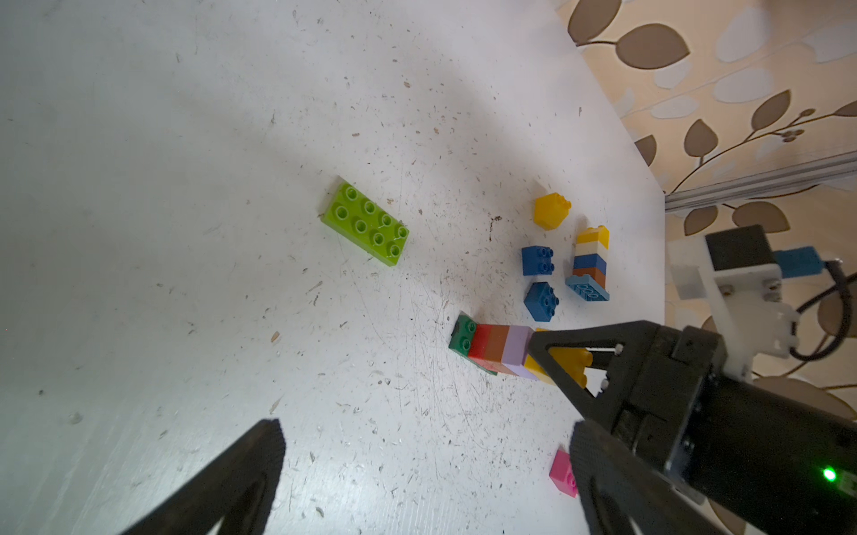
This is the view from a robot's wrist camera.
[request] the loose yellow brick seen at (551, 211) broader than 3 inches
[reply] No.
